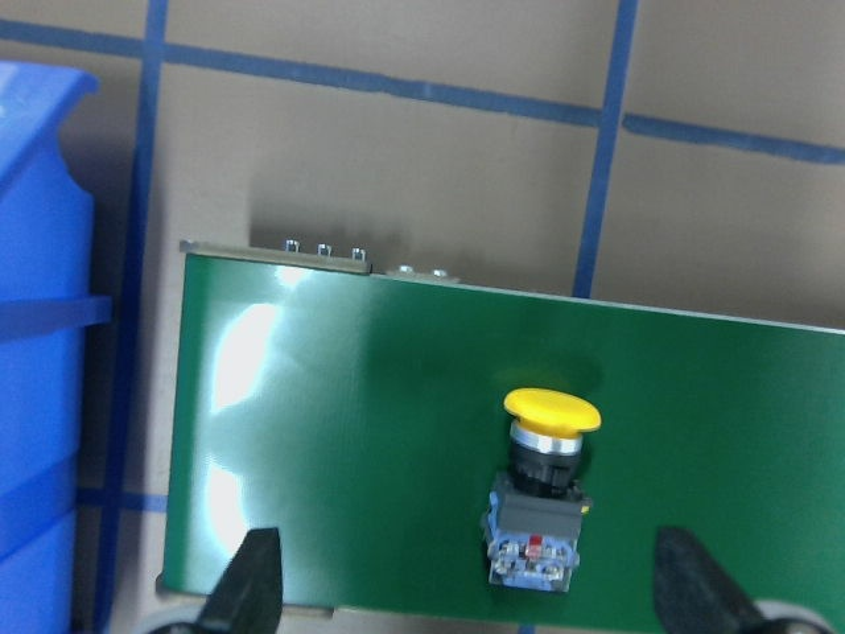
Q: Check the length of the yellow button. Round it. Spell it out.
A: four centimetres
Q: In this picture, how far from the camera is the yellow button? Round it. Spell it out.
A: twenty-six centimetres
